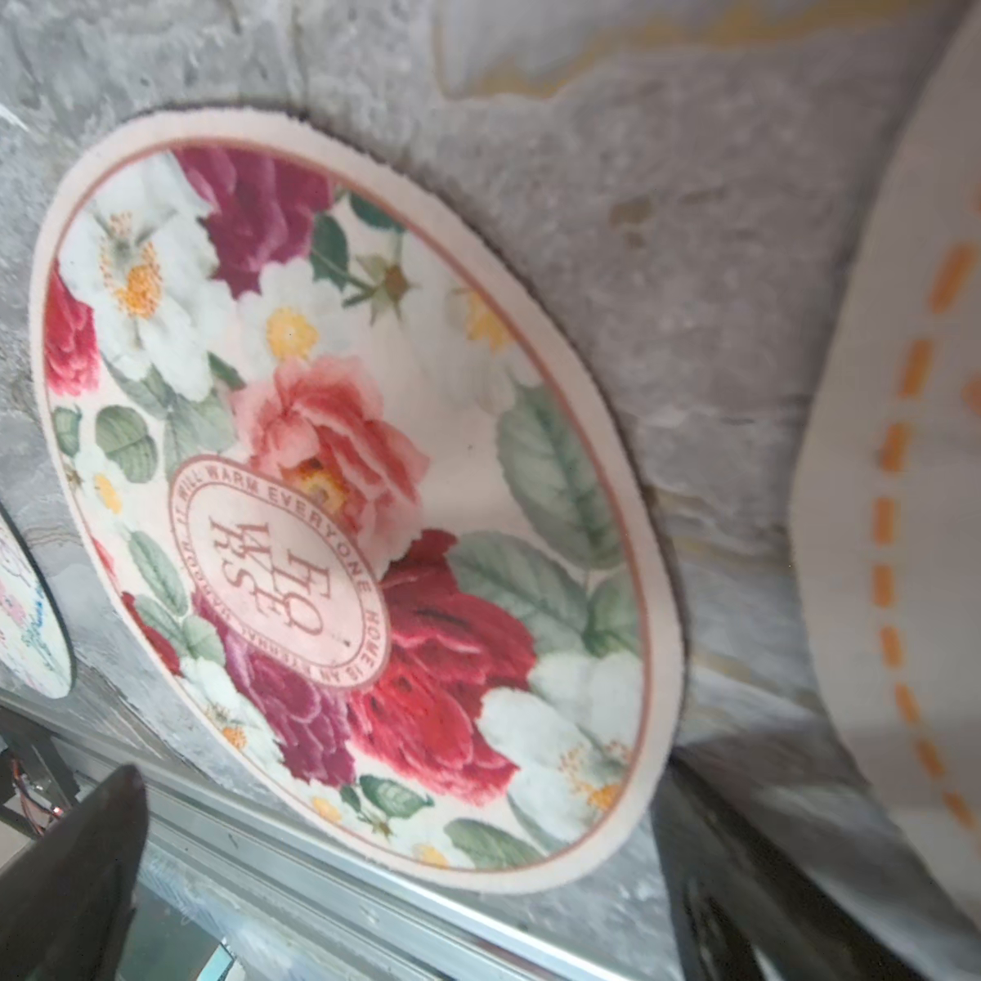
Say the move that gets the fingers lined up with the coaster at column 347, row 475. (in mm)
left by 13, up by 41
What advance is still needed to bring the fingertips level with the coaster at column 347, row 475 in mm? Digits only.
34
